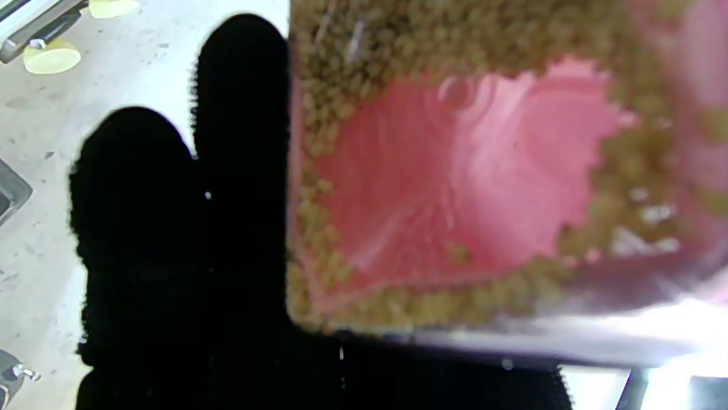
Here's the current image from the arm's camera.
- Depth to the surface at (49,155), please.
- 50 centimeters
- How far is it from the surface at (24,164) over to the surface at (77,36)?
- 14 centimeters
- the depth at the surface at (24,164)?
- 49 centimeters
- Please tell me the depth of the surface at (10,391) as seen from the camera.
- 49 centimeters
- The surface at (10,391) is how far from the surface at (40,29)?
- 34 centimeters
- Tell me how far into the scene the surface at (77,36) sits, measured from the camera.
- 51 centimeters
